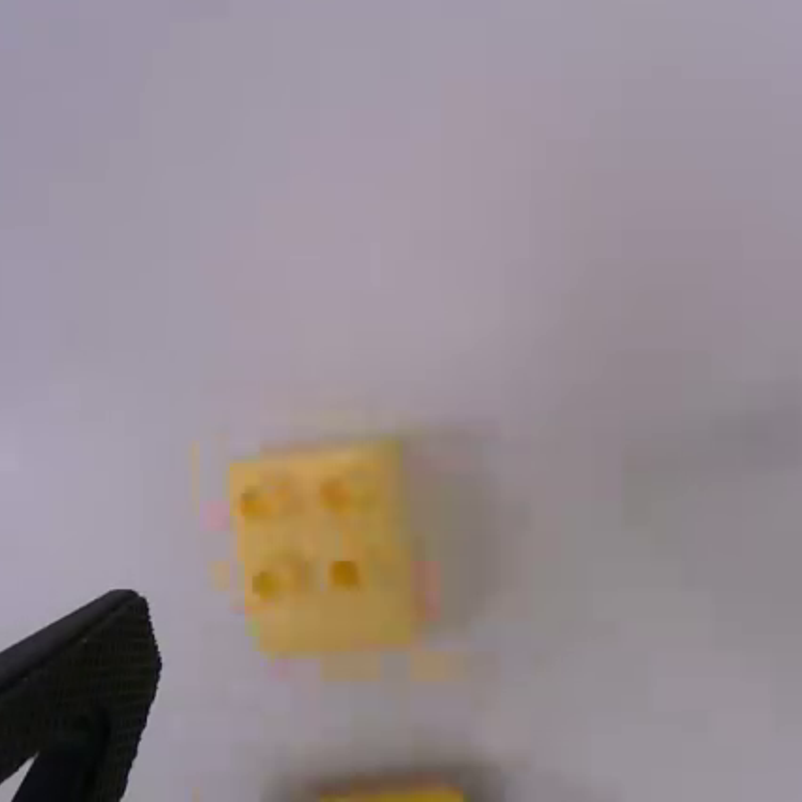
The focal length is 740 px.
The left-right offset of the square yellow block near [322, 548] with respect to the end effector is 0.035 m left.
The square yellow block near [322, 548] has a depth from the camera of 0.139 m.
